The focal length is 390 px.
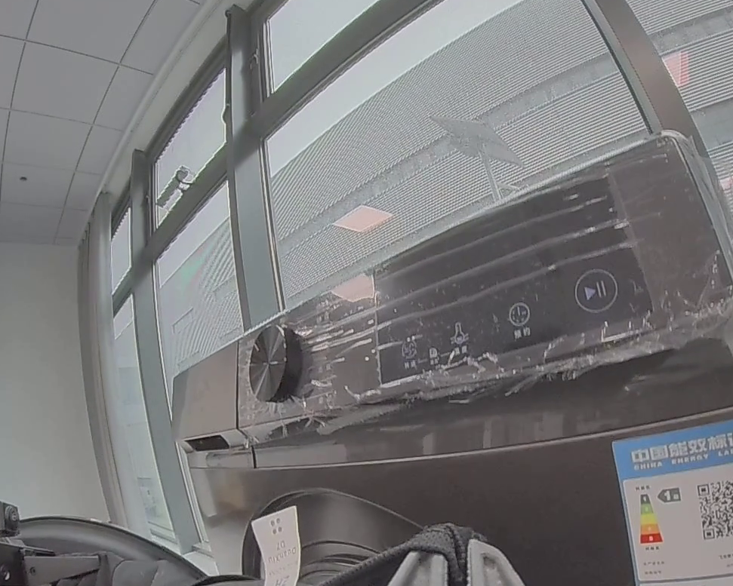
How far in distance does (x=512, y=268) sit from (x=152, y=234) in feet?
10.21

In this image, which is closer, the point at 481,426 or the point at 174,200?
the point at 481,426

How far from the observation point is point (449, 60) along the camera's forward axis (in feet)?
3.83

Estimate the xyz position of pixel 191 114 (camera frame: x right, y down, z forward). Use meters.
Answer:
(-1.187, -1.186, 2.477)

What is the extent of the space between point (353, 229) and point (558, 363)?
1269 mm

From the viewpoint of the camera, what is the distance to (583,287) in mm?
149

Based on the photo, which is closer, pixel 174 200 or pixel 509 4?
pixel 509 4

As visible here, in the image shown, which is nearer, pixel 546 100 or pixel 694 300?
pixel 694 300

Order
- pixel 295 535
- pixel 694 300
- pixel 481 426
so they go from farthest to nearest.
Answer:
pixel 295 535 > pixel 481 426 > pixel 694 300

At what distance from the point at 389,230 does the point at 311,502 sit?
105.6 cm

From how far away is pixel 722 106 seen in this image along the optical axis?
60.3 centimetres

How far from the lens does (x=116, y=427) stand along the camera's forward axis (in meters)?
2.77

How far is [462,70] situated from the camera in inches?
44.53

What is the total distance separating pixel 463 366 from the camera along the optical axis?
186 mm

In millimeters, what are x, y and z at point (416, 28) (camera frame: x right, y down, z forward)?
(140, -956, 1272)

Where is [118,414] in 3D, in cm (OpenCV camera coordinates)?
(-200.9, 89.8, 284.3)

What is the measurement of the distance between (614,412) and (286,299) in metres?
1.54

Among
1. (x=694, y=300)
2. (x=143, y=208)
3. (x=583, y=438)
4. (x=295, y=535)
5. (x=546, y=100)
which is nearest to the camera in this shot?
(x=694, y=300)

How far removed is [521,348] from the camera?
165 mm

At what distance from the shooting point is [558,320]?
0.15 meters

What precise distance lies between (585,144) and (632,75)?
0.22m

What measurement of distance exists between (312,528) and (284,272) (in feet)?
4.62

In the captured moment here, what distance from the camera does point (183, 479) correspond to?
2372mm
